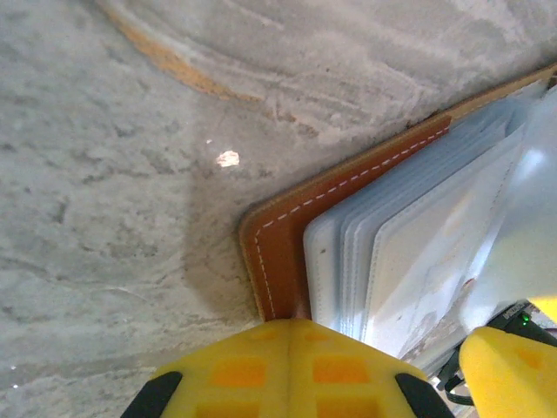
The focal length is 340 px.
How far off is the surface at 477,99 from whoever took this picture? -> 8.7 centimetres
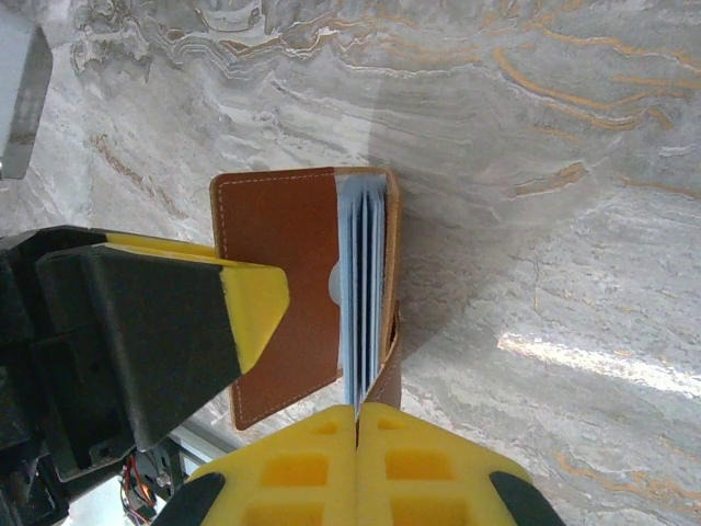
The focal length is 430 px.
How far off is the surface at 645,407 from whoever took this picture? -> 15.2 centimetres
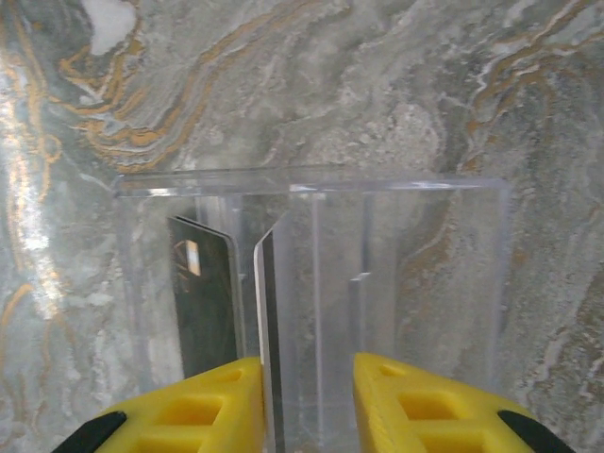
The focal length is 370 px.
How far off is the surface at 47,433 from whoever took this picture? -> 15.7 centimetres
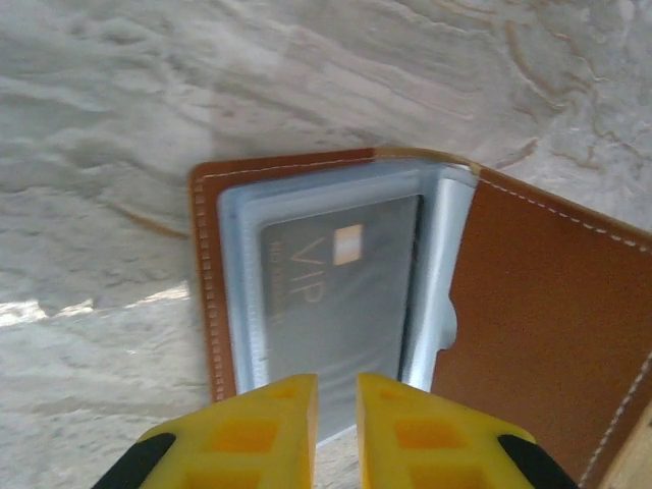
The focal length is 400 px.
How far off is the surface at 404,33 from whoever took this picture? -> 11.7 centimetres
